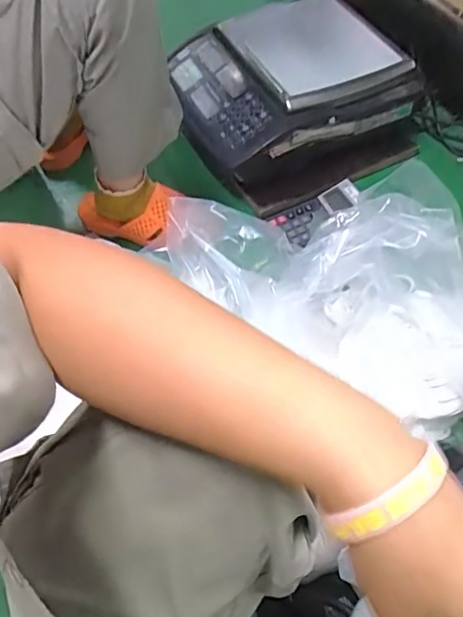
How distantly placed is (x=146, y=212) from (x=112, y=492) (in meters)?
0.645

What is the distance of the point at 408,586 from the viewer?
187 mm

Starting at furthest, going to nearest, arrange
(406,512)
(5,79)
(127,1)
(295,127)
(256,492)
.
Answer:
(295,127)
(5,79)
(127,1)
(256,492)
(406,512)

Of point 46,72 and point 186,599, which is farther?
point 46,72

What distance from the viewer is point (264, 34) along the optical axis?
101.8 centimetres

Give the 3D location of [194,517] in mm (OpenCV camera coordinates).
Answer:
(-19, 110, 262)

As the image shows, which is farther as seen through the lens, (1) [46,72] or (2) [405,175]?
(2) [405,175]

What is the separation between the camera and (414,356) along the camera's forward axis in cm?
63.7

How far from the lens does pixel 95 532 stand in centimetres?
28.1

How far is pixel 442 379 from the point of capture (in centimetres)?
62.8

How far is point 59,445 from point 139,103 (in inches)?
20.82

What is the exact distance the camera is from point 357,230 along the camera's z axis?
51.4 centimetres

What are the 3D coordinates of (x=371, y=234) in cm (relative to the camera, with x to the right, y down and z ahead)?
(13.4, -6.9, 50.6)

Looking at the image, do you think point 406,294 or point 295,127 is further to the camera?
point 295,127

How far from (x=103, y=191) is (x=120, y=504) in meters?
0.638

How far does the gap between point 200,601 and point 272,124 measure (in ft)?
2.465

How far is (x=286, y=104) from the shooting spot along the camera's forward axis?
864 millimetres

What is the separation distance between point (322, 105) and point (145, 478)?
0.756 m

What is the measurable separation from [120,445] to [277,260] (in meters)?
0.415

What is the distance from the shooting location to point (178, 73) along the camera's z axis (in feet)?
3.326

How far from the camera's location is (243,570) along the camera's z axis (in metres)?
0.280

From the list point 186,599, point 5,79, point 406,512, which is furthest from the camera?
point 5,79

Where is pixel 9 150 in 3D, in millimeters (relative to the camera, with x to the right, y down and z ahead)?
(-271, -190, 657)
